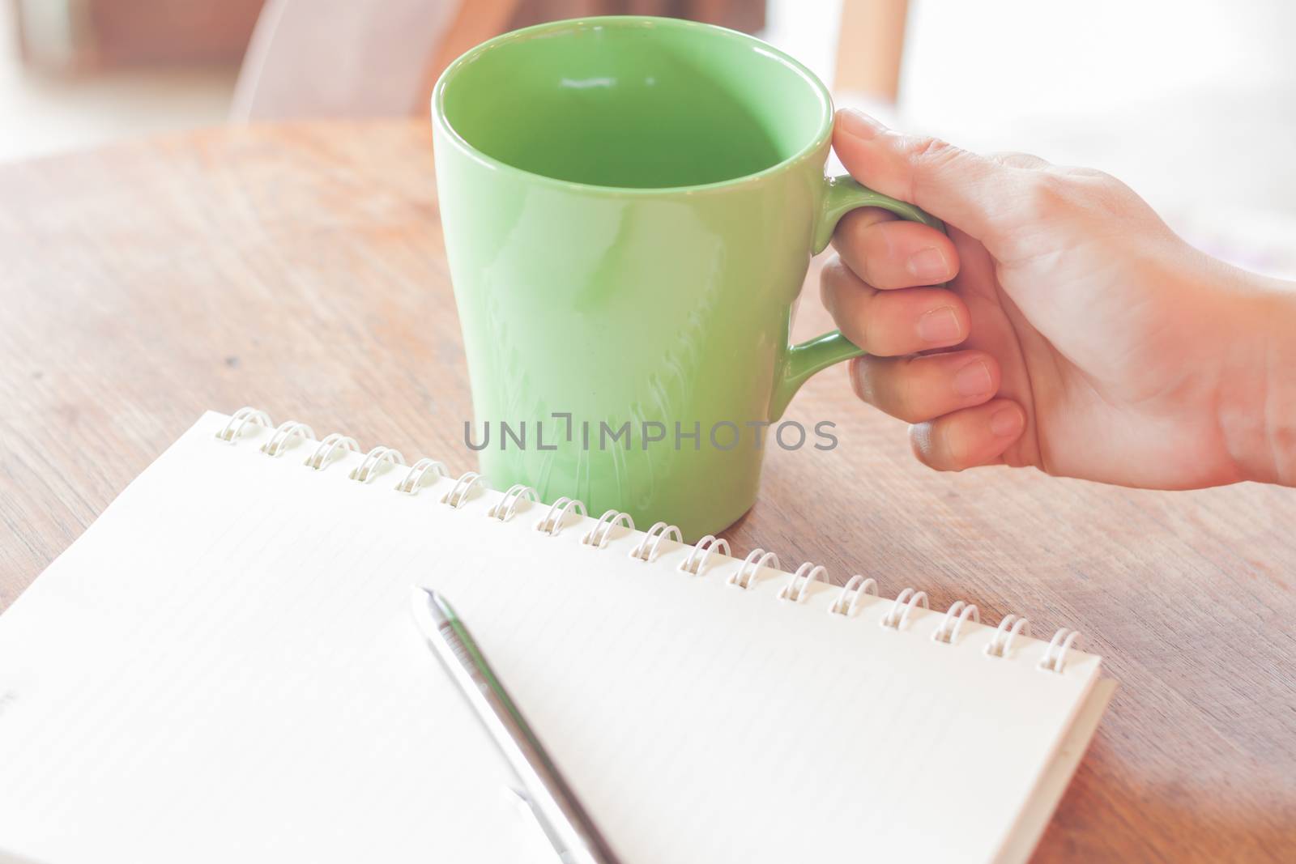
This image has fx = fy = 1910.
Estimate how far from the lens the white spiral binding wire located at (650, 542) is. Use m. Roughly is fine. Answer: 0.42
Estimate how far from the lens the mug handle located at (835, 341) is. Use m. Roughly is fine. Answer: 0.46
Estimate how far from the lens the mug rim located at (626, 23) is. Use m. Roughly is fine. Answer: 0.44
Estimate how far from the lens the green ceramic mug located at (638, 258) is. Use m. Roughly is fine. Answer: 0.40
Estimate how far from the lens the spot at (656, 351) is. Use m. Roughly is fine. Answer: 0.41
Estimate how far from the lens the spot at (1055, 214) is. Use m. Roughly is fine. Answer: 0.44
